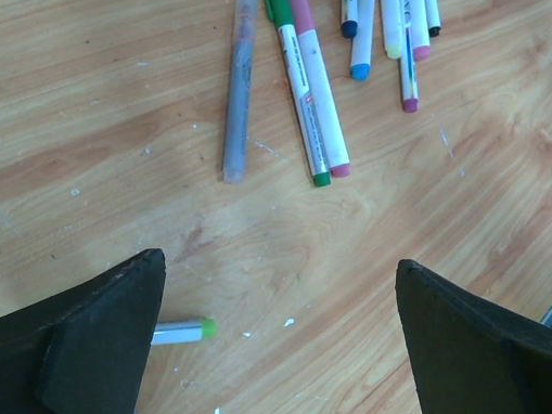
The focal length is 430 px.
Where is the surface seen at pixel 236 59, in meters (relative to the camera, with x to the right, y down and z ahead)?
(-0.022, -0.082, 0.236)

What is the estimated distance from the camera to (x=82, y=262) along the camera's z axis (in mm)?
192

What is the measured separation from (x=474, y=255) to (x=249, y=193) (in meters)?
0.193

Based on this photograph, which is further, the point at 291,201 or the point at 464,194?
the point at 464,194

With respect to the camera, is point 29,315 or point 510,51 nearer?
point 29,315

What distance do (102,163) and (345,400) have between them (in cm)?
18.9

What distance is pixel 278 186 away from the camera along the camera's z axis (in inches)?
9.74

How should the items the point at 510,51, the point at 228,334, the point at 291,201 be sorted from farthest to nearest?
the point at 510,51
the point at 291,201
the point at 228,334

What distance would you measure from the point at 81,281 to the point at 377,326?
6.92 inches

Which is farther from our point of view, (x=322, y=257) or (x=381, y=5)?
(x=381, y=5)

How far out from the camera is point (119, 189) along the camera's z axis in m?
0.205

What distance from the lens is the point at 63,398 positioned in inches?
3.29

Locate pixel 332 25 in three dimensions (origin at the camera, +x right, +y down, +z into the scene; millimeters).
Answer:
(38, -123, 287)

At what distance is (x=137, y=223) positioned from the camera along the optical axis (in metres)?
0.206

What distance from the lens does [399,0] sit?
1.015 feet

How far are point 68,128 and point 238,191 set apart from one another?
0.291 feet

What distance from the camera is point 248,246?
9.16 inches

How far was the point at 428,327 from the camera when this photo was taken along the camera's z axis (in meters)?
0.114

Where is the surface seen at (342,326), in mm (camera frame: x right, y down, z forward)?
(40, 72, 254)

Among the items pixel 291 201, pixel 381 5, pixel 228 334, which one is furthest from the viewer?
pixel 381 5

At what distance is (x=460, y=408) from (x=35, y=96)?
0.204 m

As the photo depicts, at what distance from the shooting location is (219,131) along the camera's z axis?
0.235 meters

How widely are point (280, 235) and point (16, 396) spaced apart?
0.593ft
